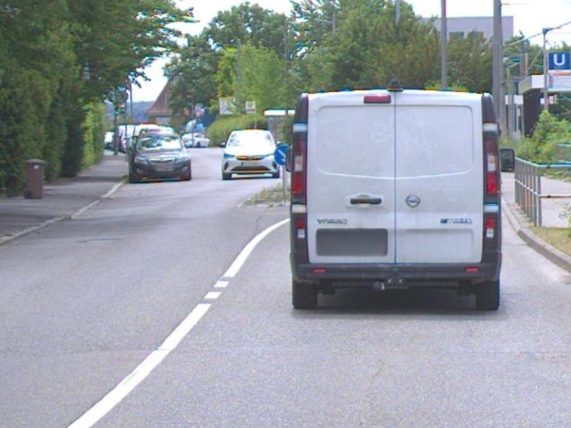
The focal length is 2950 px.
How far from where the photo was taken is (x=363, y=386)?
17980 millimetres

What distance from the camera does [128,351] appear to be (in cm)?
2096

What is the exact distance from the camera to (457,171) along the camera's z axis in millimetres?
24750

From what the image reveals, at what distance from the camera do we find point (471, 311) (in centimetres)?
2531

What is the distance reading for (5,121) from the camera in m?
62.6

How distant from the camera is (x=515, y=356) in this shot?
2035 centimetres
